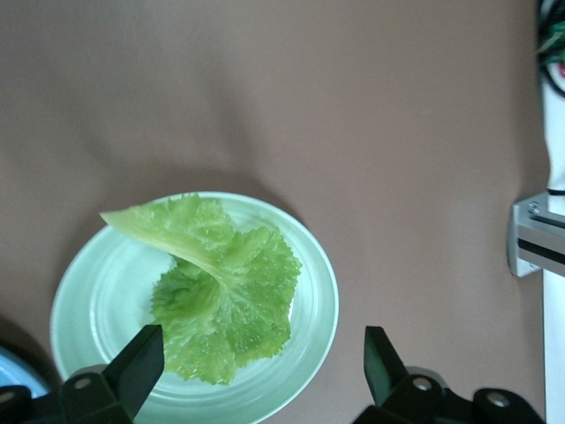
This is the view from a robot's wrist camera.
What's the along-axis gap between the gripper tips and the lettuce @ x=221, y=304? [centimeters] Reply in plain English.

For the fingertips to be even with the lettuce @ x=221, y=304, the arm must advance 7.3 centimeters.

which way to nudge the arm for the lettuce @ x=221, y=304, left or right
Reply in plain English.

In this image, the lettuce @ x=221, y=304 sits on the gripper's left.

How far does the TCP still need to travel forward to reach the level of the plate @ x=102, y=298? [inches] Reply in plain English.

Counting only the direction the gripper points, the plate @ x=102, y=298 is ahead of the jaw tips by 2.6 inches.

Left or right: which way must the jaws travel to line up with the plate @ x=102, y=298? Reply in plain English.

Horizontally, the plate @ x=102, y=298 is offset from the gripper to the left.

